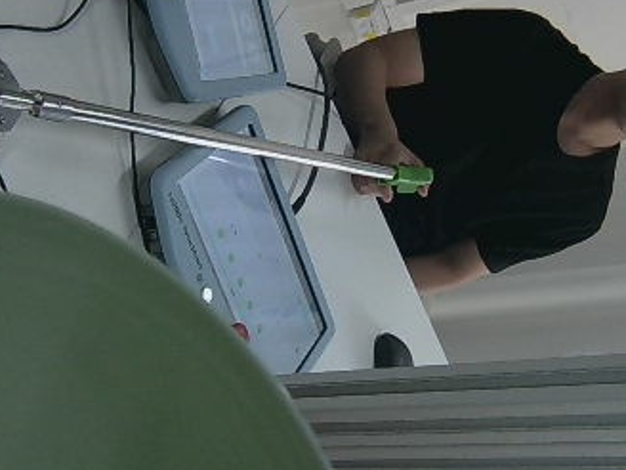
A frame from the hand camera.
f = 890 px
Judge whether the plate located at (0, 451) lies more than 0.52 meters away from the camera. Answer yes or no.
No

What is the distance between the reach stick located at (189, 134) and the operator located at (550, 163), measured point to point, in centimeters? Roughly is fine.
About 89 centimeters

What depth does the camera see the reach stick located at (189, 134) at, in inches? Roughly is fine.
About 32 inches

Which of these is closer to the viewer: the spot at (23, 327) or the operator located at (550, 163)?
The spot at (23, 327)

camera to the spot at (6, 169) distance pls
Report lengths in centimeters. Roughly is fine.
About 68 centimeters

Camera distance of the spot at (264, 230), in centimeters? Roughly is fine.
About 96 centimeters

